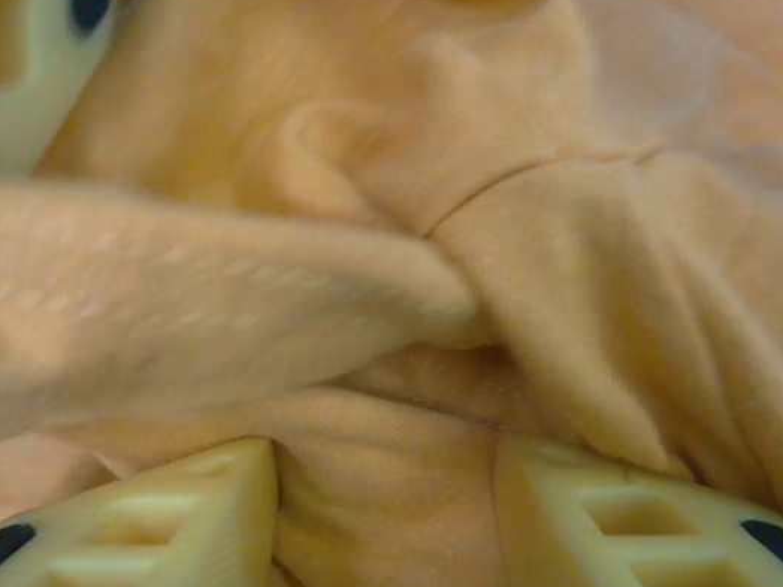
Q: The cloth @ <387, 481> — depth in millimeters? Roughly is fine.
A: 85
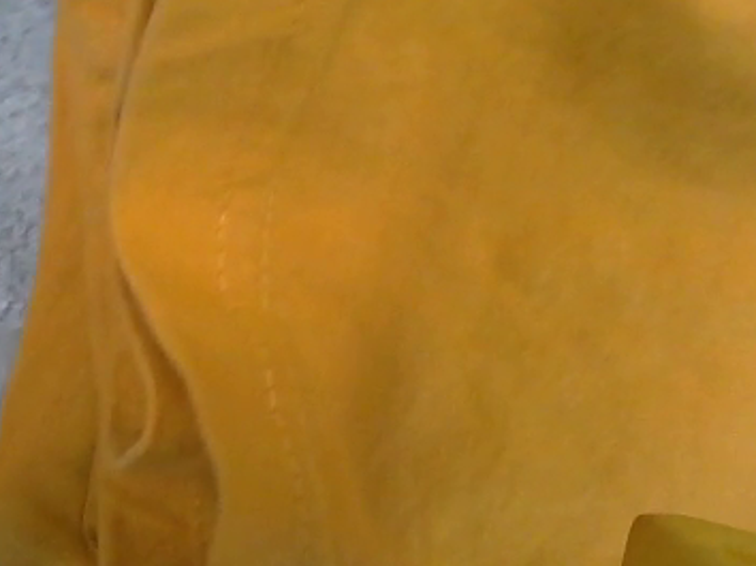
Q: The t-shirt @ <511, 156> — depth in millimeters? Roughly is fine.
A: 128
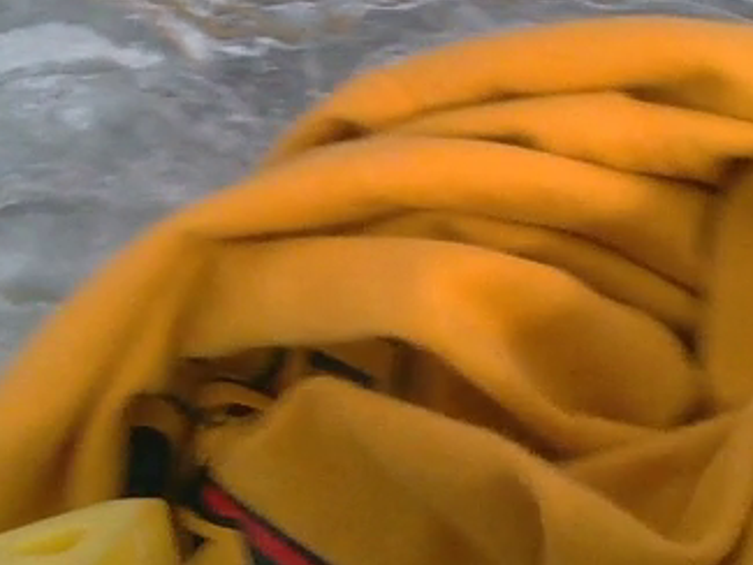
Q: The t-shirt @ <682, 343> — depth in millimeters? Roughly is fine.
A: 125
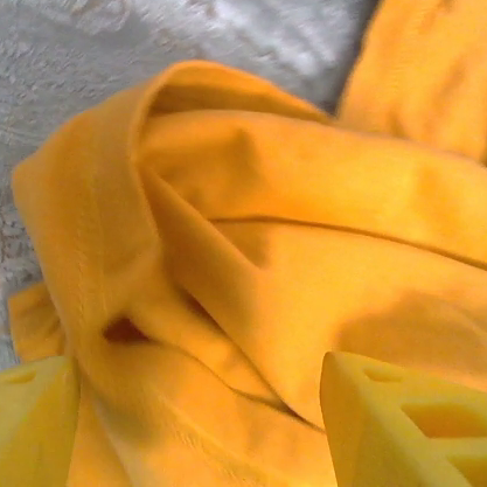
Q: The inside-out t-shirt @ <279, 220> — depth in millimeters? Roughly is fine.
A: 131
